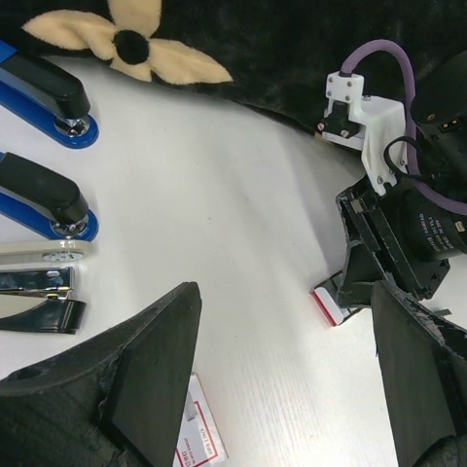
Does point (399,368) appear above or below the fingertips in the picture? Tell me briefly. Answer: Point (399,368) appears below the fingertips in the picture.
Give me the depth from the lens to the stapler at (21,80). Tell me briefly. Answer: 32.3 cm, roughly.
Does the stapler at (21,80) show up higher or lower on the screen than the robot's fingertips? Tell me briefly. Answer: The stapler at (21,80) is higher in the image.
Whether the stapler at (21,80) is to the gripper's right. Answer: No
